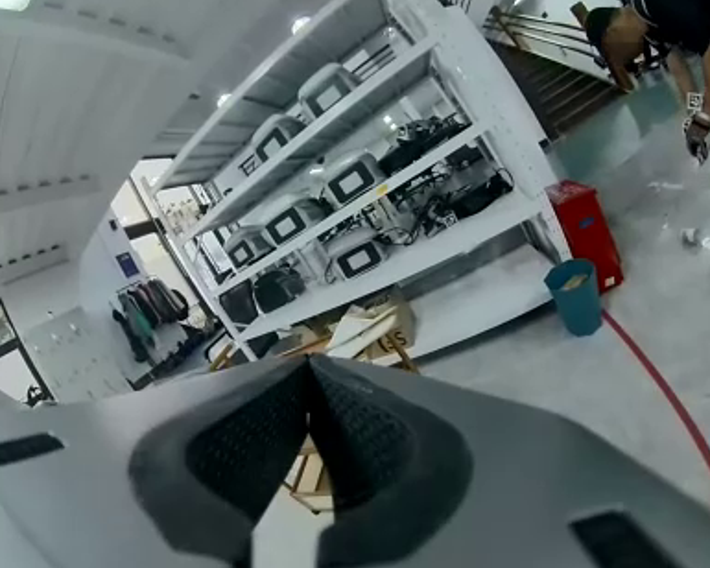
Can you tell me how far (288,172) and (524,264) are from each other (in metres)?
1.63

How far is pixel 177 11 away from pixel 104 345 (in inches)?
163.53

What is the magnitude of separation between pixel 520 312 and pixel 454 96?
50.20 inches

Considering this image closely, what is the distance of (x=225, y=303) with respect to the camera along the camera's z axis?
8.007 ft

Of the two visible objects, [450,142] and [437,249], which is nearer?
[450,142]

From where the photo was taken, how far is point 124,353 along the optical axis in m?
3.48

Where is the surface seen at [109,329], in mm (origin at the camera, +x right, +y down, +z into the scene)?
(-3670, 880, 3376)

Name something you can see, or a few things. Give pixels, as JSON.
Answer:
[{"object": "rack", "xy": [319, 463]}]

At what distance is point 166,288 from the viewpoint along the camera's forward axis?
13.823 feet

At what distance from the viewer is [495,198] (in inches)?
56.45

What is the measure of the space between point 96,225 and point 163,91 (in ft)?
7.79

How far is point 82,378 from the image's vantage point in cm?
264.2

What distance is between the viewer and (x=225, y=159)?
191.7 centimetres

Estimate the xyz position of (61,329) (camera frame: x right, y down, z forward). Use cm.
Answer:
(-376.6, 82.9, 256.0)

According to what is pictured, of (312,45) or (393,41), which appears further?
(393,41)

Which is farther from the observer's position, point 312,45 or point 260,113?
point 260,113

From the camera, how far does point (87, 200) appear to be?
239.4 cm

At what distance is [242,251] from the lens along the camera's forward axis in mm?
1819
